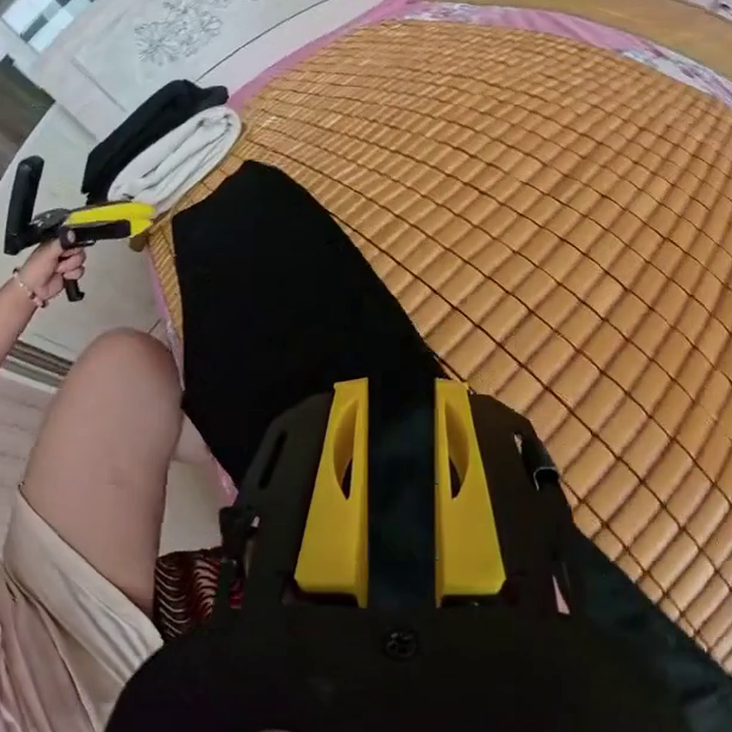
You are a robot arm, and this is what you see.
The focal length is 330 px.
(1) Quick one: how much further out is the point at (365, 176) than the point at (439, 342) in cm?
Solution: Roughly 9.8 centimeters
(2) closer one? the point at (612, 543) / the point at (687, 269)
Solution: The point at (612, 543)
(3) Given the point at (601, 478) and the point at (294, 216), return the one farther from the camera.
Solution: The point at (294, 216)
